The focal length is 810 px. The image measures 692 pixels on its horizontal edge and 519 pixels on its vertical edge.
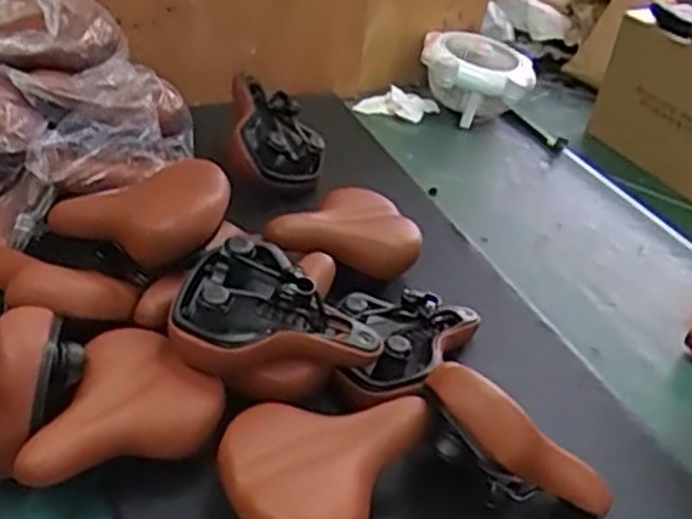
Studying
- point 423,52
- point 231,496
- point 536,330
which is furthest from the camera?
point 423,52

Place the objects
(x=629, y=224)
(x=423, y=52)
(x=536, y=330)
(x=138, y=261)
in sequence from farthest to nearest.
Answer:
(x=423, y=52) → (x=629, y=224) → (x=536, y=330) → (x=138, y=261)

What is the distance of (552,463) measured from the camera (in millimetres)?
912

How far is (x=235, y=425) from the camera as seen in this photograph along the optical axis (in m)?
0.872

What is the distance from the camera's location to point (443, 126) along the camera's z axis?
1.730 metres

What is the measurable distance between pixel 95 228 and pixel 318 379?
0.387 metres

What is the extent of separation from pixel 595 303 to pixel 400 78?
784 millimetres

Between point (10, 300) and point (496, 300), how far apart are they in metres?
0.701

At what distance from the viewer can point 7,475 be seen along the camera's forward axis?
0.856 m

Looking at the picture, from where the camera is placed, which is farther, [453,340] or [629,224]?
[629,224]

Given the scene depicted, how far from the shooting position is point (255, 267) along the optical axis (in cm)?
97.6

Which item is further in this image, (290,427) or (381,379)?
(381,379)

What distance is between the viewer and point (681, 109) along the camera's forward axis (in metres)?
2.732

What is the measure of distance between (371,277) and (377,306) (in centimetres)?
10.2

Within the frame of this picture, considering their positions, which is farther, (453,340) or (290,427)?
(453,340)

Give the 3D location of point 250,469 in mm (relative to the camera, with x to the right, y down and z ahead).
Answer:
(-99, 217, 836)

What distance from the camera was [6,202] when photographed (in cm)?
113.0

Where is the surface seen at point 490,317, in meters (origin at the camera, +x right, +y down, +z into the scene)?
(0.218, 0.088, 1.227)

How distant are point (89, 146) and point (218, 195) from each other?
259 millimetres

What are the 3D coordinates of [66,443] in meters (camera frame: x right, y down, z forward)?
(-0.314, 0.207, 0.905)

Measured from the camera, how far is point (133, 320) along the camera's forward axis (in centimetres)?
100.7

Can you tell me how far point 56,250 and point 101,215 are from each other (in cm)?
7.6

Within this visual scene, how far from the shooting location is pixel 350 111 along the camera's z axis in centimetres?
170.8
